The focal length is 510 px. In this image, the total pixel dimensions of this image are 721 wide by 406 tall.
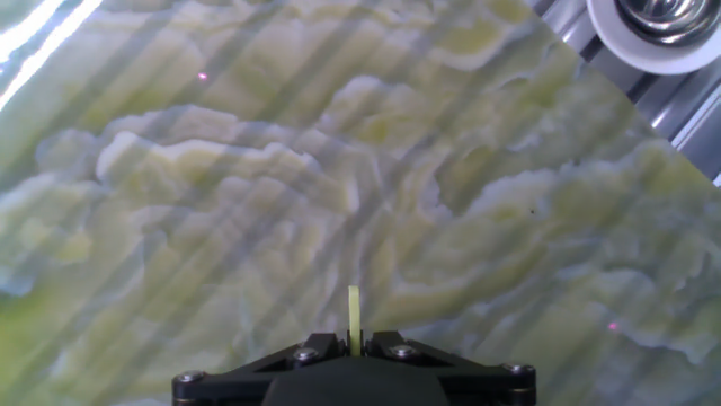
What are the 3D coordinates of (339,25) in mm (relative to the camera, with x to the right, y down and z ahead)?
(-14, -102, 301)

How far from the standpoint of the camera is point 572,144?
1.040 ft

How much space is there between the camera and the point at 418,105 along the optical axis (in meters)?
0.307

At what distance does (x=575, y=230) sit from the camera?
31.9 centimetres

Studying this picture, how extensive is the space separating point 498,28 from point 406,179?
0.108 metres

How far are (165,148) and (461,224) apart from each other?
181 mm

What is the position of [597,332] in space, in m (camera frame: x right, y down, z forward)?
(0.148, 0.084, 0.323)

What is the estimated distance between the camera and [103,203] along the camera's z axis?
29.1 centimetres

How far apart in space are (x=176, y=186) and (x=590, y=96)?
10.10 inches

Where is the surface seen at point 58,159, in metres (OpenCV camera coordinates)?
(-0.172, -0.022, 0.288)

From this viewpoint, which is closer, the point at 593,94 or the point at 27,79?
the point at 27,79

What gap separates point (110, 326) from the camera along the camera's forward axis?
0.963 ft

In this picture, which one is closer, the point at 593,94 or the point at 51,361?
the point at 51,361

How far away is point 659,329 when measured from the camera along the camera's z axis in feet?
1.074

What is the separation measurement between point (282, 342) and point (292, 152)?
0.113 m

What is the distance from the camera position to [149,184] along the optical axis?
0.293m

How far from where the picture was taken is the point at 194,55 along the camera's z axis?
29.4 centimetres

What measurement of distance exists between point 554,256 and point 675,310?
89 millimetres

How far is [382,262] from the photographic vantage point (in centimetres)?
30.8

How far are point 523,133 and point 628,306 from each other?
0.129m
